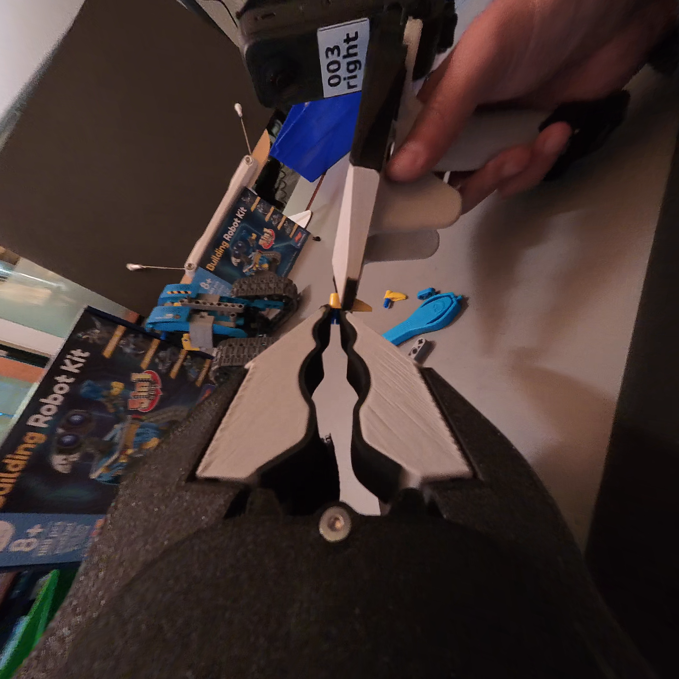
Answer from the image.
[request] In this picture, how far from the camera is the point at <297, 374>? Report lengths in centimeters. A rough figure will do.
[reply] approx. 9 centimetres
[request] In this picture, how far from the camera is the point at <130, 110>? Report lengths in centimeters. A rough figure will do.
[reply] approx. 42 centimetres
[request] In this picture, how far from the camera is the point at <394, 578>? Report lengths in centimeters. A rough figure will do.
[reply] approx. 4 centimetres
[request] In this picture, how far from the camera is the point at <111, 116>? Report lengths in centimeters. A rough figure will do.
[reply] approx. 42 centimetres
